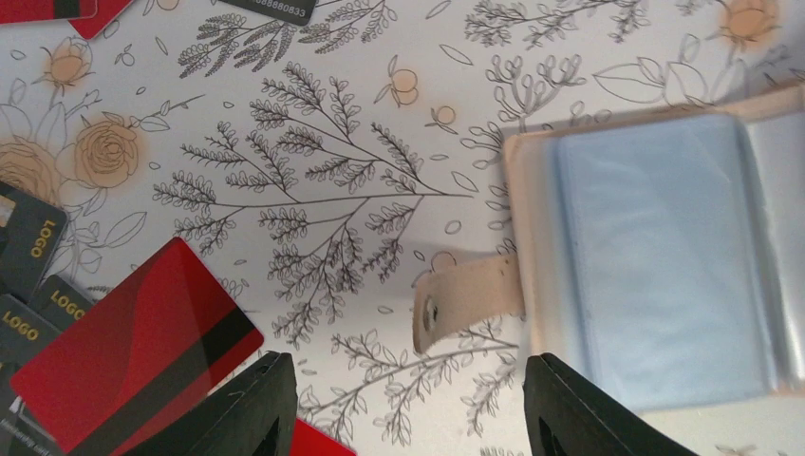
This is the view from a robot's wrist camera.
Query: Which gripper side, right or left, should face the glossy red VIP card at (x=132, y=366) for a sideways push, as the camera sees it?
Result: Left.
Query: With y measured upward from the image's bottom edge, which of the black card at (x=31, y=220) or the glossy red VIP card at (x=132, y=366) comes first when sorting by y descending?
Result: The black card.
